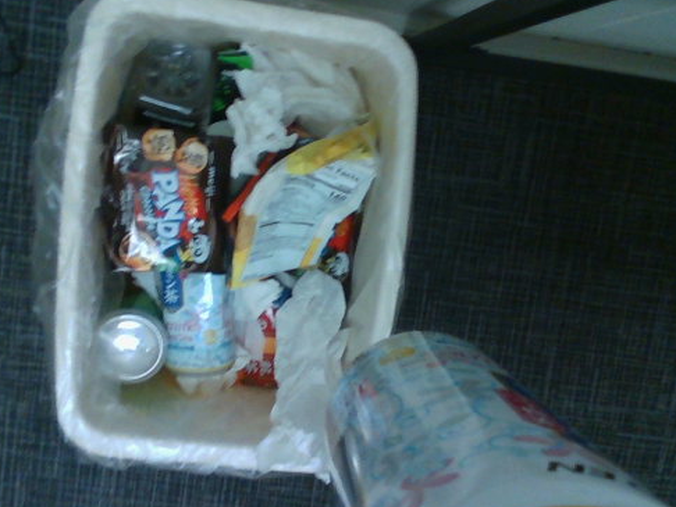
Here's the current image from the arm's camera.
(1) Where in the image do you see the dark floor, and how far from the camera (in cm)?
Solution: (564, 260), 51.3 cm
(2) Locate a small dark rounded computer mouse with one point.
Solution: Not in this picture
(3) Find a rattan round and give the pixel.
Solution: Not in view
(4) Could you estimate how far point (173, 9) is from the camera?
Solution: 35.0 cm
